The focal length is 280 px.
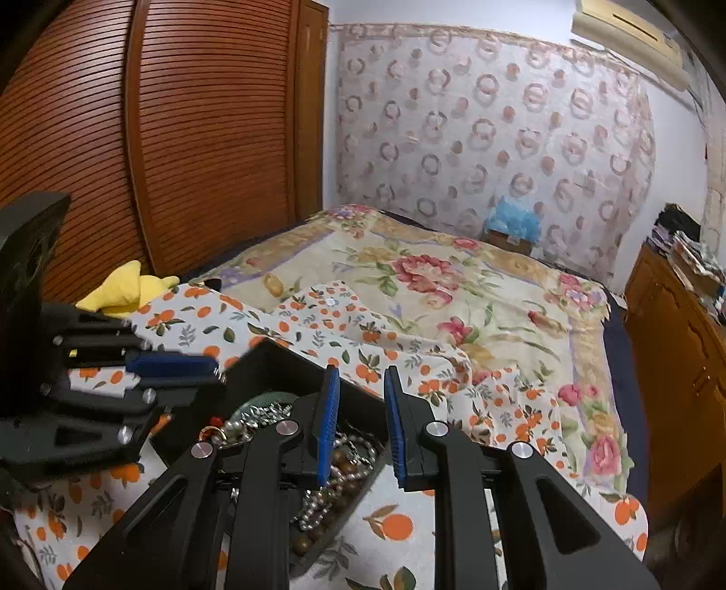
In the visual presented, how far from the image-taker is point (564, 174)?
4.186ft

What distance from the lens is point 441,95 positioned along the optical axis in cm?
140.7

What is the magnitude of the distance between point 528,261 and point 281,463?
1271mm

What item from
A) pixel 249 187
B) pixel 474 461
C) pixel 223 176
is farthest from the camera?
pixel 249 187

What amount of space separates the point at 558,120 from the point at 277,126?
5.338 ft

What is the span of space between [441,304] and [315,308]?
37.8 centimetres

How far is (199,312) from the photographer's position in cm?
32.3

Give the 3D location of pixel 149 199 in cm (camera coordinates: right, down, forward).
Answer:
(-65.5, -33.2, 63.3)

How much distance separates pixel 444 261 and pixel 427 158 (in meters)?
1.06

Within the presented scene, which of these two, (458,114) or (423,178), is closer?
(458,114)

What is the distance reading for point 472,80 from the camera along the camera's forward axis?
1.25 m

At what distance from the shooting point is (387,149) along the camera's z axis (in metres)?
1.80

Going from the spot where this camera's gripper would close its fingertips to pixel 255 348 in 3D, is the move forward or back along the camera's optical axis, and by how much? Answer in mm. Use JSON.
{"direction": "forward", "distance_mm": 78}

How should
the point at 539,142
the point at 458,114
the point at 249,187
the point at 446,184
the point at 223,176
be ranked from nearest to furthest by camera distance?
the point at 223,176, the point at 249,187, the point at 539,142, the point at 458,114, the point at 446,184

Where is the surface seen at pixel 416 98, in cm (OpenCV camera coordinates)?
(37.3, -140.9, 148.9)

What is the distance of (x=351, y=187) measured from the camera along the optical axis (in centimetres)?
211.5

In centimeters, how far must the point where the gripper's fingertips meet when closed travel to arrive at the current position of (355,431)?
9.7

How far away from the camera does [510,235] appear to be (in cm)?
153.5

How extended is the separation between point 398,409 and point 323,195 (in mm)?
2397

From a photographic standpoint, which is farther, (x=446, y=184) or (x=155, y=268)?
(x=446, y=184)

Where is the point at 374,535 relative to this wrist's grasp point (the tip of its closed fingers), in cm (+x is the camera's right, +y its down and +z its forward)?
(0.7, 12.0, 1.5)

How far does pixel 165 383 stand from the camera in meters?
0.12

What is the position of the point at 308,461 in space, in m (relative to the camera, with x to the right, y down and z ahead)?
(-0.015, 0.044, 0.069)

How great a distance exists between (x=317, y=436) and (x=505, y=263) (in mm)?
1179

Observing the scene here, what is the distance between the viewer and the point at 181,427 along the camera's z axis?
15.7 cm

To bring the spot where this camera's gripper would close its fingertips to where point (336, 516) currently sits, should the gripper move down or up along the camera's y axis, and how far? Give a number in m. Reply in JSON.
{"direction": "down", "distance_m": 0.101}
